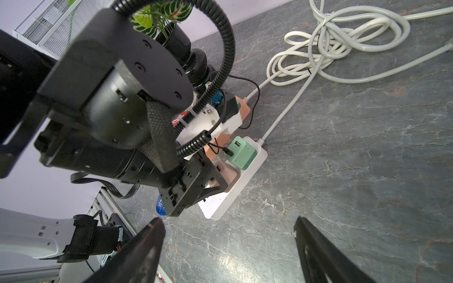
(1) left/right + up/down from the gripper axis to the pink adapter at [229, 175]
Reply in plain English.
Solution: Aligning the claw with the pink adapter at [229, 175] in the gripper's frame takes 1mm right and 77mm down.
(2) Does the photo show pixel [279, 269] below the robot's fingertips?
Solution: Yes.
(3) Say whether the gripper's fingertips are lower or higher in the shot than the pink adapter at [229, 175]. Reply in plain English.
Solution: In the shot, the gripper's fingertips appear lower than the pink adapter at [229, 175].
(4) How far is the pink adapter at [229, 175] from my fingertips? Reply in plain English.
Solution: From the fingertips, the distance to the pink adapter at [229, 175] comes to 161mm.
